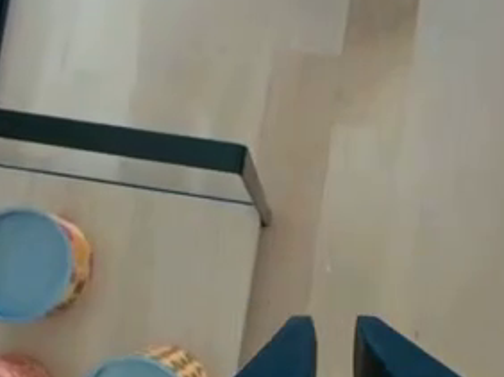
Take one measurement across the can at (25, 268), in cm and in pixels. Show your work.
Physical size ≈ 6.1 cm
Opposite edges: (25, 209), (25, 320)
Size in pixels = 320 - 209 = 111 px
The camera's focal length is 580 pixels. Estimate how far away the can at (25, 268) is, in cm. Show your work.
Depth = focal length · physical size / size in pixels = 580 · 6.1 / 111 = 31.9 cm
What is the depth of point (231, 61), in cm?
40.1
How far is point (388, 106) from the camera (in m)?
0.393
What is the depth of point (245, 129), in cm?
39.7
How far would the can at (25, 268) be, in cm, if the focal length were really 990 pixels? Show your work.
Depth = focal length · physical size / size in pixels = 990 · 6.1 / 111 = 54.4 cm
